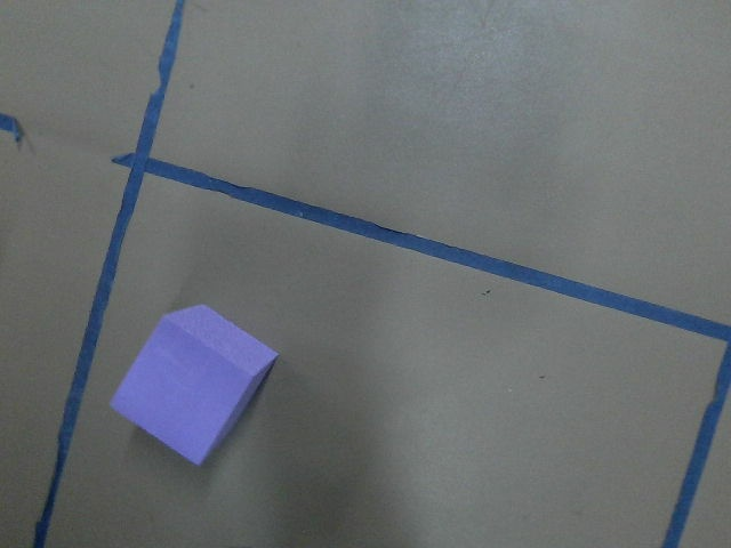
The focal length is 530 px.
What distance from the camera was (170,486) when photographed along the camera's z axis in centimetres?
35.2

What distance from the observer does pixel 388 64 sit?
0.34m

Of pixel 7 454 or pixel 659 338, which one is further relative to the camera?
pixel 7 454

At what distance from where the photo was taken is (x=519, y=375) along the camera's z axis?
33.9cm

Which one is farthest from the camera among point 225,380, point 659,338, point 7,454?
point 7,454

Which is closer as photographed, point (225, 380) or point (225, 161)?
point (225, 380)

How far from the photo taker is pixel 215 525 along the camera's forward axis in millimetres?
352

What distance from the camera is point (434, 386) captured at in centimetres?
34.2

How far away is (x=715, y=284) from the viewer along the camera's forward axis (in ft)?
1.09

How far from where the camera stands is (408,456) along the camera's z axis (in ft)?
1.13

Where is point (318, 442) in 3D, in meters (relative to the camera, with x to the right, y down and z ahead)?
(-0.032, 0.112, 0.347)

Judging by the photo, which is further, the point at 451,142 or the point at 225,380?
the point at 451,142

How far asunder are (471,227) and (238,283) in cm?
15.5

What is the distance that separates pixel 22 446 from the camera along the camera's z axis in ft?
1.17

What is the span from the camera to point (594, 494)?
33.9 centimetres

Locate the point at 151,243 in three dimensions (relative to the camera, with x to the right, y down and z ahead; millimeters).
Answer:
(-142, -19, 348)

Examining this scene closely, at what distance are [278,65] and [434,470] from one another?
28.1 centimetres

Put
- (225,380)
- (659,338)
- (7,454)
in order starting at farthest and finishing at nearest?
(7,454), (659,338), (225,380)

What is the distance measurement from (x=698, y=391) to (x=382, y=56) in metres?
0.29

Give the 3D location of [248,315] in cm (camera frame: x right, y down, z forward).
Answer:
(-7.8, 2.8, 34.6)

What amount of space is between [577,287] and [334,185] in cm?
16.8

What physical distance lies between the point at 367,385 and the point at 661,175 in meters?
0.23

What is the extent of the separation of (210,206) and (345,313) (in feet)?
0.37
